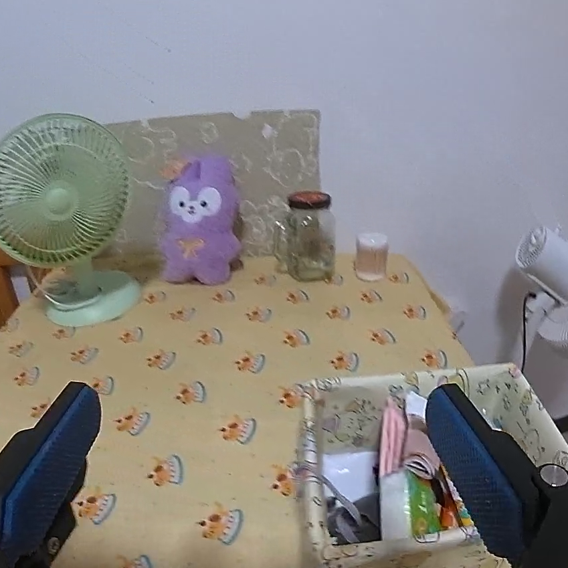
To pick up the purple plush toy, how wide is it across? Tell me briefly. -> Roughly 0.126m.
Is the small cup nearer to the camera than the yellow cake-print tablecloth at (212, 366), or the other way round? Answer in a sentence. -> The yellow cake-print tablecloth is closer.
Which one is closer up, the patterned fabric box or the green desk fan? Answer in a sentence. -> The nearer one is the patterned fabric box.
